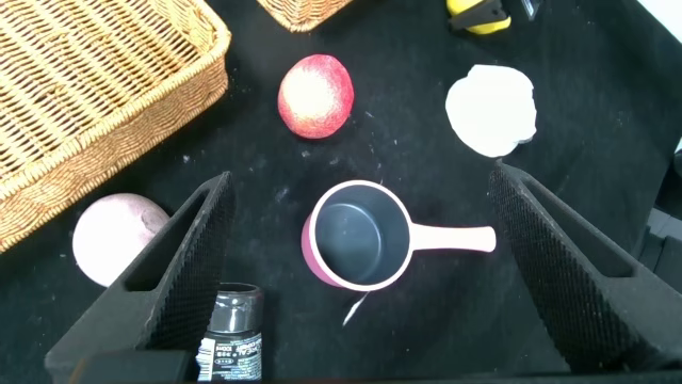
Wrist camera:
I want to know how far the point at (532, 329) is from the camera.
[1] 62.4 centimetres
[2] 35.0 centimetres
[2] 35.0 centimetres
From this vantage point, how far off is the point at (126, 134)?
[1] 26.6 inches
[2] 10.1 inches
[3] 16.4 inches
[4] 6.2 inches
[2] 10.1 inches
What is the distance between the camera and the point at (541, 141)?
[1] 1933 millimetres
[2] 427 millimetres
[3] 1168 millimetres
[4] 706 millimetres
[2] 427 millimetres
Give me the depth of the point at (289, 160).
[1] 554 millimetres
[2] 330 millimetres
[2] 330 millimetres
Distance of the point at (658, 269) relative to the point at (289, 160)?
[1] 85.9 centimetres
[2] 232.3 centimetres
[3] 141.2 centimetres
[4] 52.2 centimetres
[4] 52.2 centimetres
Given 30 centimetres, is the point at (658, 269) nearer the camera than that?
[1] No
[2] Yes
[1] No
